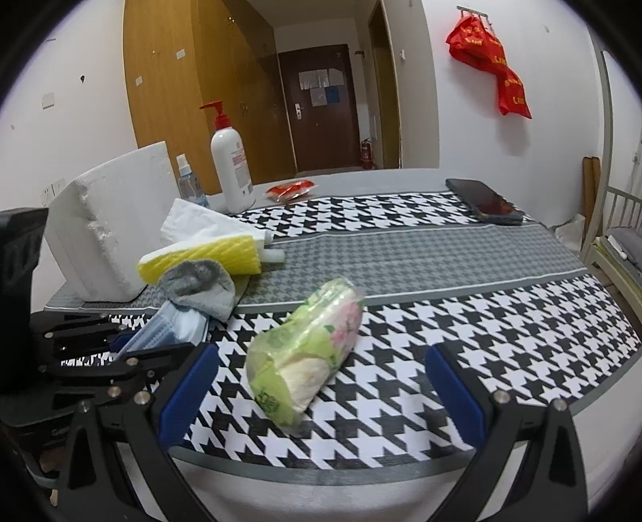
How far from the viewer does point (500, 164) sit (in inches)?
41.08

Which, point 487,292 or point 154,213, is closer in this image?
point 487,292

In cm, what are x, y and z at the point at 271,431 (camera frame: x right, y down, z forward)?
(-2.7, 8.6, 11.3)

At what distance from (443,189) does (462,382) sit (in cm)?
38.2

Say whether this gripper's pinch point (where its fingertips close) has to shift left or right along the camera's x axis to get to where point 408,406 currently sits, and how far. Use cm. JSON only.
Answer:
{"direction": "right", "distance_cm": 4.6}

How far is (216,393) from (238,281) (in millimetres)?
108

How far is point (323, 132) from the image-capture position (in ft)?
10.78

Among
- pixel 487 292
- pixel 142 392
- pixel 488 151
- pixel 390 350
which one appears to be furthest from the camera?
pixel 488 151

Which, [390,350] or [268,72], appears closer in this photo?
[390,350]

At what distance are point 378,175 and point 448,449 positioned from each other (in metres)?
0.47

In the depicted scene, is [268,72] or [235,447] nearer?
[235,447]

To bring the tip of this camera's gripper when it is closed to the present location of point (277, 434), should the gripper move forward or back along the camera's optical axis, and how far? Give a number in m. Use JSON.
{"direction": "back", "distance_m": 0.018}

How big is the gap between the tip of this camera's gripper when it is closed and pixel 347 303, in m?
0.03

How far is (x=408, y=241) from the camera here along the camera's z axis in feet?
0.81

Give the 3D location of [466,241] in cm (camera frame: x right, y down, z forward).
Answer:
(15.9, -3.5, 23.4)

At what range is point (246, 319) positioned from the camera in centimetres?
18.7

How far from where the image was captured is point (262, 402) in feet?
0.35

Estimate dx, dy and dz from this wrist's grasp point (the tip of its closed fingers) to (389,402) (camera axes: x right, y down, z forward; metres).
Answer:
(0.036, 0.034, -0.011)

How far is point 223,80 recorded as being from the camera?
1.22 meters

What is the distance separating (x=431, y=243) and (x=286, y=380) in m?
0.20

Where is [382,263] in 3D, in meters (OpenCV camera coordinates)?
(0.057, -0.010, 0.222)

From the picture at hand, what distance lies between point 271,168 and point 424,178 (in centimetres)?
229.1

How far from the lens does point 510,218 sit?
247 mm

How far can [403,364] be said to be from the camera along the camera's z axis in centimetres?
13.6

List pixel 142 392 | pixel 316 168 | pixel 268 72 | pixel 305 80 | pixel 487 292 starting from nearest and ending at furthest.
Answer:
pixel 142 392 < pixel 487 292 < pixel 268 72 < pixel 305 80 < pixel 316 168

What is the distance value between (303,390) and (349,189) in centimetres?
36.5

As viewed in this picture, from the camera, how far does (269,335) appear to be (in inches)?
4.80
